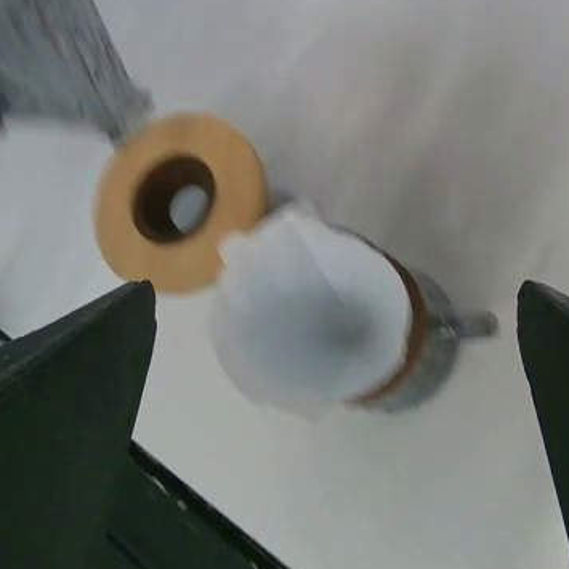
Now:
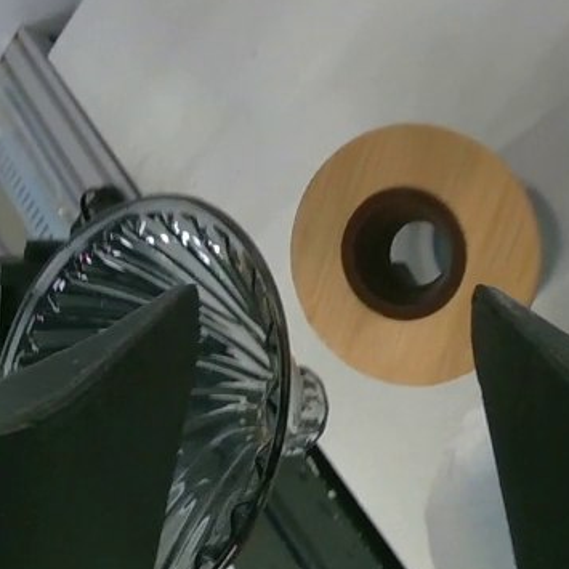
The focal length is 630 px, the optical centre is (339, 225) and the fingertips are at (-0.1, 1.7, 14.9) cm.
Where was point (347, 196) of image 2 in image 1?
[128, 172]
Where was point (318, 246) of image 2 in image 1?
[113, 218]
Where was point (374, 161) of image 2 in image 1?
[145, 144]
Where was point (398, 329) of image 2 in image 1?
[180, 252]
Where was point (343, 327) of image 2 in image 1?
[142, 266]
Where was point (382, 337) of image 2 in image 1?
[170, 262]
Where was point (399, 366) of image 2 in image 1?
[187, 279]
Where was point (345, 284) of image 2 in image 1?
[137, 234]
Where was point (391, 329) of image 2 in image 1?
[175, 254]
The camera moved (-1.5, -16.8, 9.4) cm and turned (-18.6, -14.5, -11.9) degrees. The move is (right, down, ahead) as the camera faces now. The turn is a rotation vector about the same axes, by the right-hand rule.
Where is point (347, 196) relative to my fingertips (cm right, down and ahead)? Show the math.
In image 1: (128, 172)
Lens distortion: small
Without the rotation = (128, 172) rotated by (18.6, 14.5, 11.9) degrees = (322, -68)
Parallax in y = -68 - 196 = -264 px
Pixels from centre = -68 - 225 = -293 px
Depth = (focal length · move down - pixels from centre · move ahead) / parallax = (630 · (-16.8) - (-293) · 9.4) / (-264) = (-10584 - (-2754.2)) / (-264) = -7829.8 / (-264) = 29.7 cm
Right of the camera = (x - centre x) · depth / focal length = (347 - 339) · 29.7 / 630 = 0.4 cm
Down from the camera = (y - centre y) · depth / focal length = (196 - 225) · 29.7 / 630 = -1.4 cm
Offset = (right, down, depth) - fingertips = (0.4, -1.4, 29.7) - (-0.1, 1.7, 14.9) = (0.5, -3.1, 14.8) cm
Between the fingers? no
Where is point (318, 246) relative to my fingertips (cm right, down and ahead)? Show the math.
In image 1: (113, 218)
Lens distortion: small
Without the rotation = (113, 218) rotated by (18.6, 14.5, 11.9) degrees = (300, -20)
Parallax in y = -20 - 246 = -266 px
Pixels from centre = -20 - 225 = -245 px
Depth = (focal length · move down - pixels from centre · move ahead) / parallax = (630 · (-16.8) - (-245) · 9.4) / (-266) = (-10584 - (-2303)) / (-266) = -8281 / (-266) = 31.1 cm
Right of the camera = (x - centre x) · depth / focal length = (318 - 339) · 31.1 / 630 = -1.0 cm
Down from the camera = (y - centre y) · depth / focal length = (246 - 225) · 31.1 / 630 = 1.0 cm
Offset = (right, down, depth) - fingertips = (-1.0, 1.0, 31.1) - (-0.1, 1.7, 14.9) = (-0.9, -0.7, 16.2) cm
Between the fingers? no
